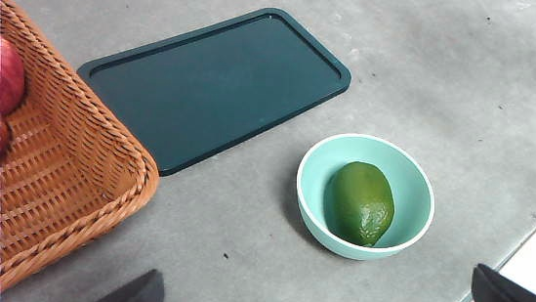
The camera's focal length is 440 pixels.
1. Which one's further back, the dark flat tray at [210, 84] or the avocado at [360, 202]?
The dark flat tray
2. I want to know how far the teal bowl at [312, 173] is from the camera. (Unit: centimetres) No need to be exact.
Approximately 41 centimetres
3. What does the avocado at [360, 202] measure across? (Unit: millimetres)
Approximately 53 millimetres
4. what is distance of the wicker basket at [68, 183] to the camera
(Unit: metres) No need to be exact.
Approximately 0.38 metres
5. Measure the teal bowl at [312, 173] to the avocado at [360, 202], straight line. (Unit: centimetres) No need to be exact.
Approximately 6 centimetres
